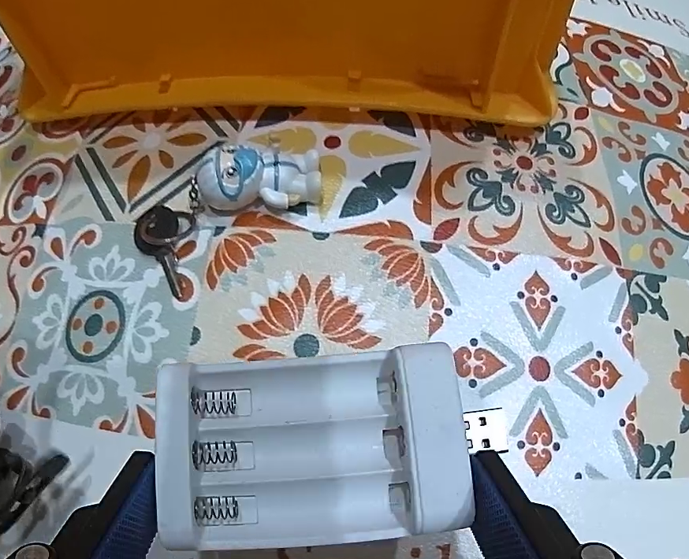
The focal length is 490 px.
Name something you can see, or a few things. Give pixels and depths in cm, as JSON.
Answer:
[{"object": "white battery charger", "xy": [314, 444], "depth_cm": 11.3}]

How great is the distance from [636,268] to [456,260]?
0.09 meters

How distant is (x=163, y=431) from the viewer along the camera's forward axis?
105mm

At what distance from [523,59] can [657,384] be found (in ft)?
0.51

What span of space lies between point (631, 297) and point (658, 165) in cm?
9.1

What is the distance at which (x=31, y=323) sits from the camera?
0.617 ft

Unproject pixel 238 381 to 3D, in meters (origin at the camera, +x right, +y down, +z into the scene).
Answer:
(-0.026, 0.025, 0.117)

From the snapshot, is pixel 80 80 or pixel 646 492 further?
pixel 80 80

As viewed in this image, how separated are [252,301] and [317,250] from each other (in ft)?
0.11

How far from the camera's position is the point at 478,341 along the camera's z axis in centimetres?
18.3

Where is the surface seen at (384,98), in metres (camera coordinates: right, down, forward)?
(0.019, -0.084, 0.215)

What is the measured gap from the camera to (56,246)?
0.20 metres

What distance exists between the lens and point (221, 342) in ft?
0.60

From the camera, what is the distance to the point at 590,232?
0.667 ft

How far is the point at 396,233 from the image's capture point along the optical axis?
20.3cm

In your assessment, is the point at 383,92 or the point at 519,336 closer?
the point at 519,336

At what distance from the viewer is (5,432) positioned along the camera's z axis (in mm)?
167

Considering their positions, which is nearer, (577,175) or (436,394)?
(436,394)
